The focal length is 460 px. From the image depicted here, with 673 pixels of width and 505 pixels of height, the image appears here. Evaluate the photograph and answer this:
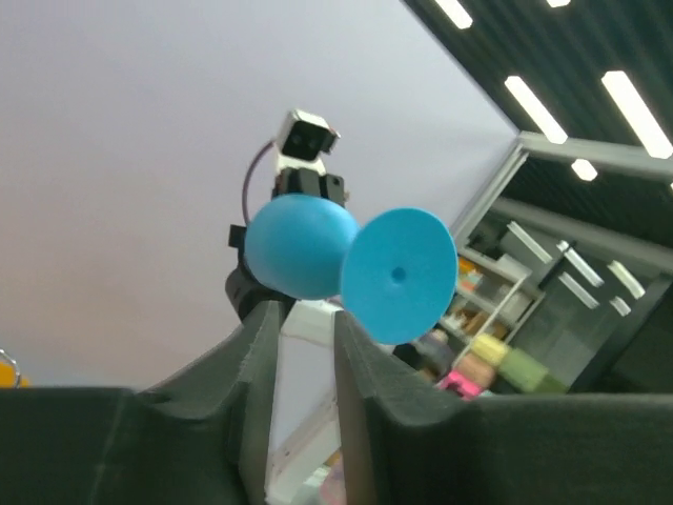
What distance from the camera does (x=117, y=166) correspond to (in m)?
0.72

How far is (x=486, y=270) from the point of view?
16.123ft

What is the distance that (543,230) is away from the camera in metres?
4.81

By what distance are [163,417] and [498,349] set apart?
4658 mm

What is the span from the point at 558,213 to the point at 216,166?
4.67m

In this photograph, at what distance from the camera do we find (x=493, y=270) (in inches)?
189.76

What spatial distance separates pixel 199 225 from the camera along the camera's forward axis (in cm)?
80.5

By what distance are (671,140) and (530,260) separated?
207.7cm

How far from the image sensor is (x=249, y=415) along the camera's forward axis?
8.6 centimetres

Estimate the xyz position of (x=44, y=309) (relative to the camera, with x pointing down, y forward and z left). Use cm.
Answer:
(9.9, 74.6, 50.5)

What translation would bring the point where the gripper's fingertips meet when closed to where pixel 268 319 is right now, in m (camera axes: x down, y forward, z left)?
(-0.001, -0.024, 0.008)

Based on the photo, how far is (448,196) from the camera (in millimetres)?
995

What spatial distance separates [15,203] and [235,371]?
771mm

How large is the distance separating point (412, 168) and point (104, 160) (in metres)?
0.58

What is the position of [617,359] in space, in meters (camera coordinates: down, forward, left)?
(0.921, 4.038, -2.415)

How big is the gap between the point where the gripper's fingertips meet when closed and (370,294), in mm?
110

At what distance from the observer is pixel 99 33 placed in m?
0.65

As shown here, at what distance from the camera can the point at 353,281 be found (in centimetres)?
25.4

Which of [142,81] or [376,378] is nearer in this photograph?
[376,378]

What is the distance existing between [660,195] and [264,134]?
3.67 m

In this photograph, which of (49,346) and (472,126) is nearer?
(49,346)

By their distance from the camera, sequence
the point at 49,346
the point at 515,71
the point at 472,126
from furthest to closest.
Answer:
the point at 515,71, the point at 472,126, the point at 49,346

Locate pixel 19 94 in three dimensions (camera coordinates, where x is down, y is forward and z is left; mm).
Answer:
(-233, 633, 467)

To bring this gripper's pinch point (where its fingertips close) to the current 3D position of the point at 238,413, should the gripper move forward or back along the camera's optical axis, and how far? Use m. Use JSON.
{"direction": "back", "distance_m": 0.075}

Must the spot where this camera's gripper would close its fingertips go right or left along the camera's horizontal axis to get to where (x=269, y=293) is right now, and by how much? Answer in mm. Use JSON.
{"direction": "left", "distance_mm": 62}

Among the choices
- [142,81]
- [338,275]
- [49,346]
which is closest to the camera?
[338,275]

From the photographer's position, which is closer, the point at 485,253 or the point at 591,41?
the point at 591,41
